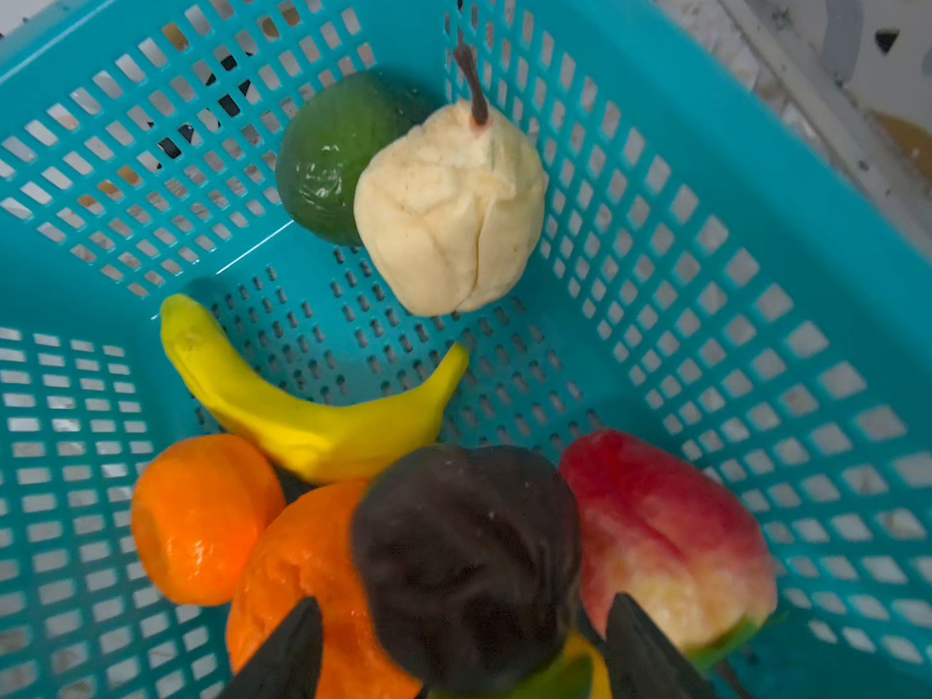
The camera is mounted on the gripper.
The approach depth from the fingertips to the knobbly beige ball @ (452,206) is about 8.3 cm.
The horizontal offset in the image from the tool tip to the green ball @ (331,152) is 5.2 cm left.
On the wrist cam picture, the green ball @ (331,152) is away from where the fingers aim, vertically, by 8.1 cm up.
The banana lies roughly 10.6 cm from the fingertips.
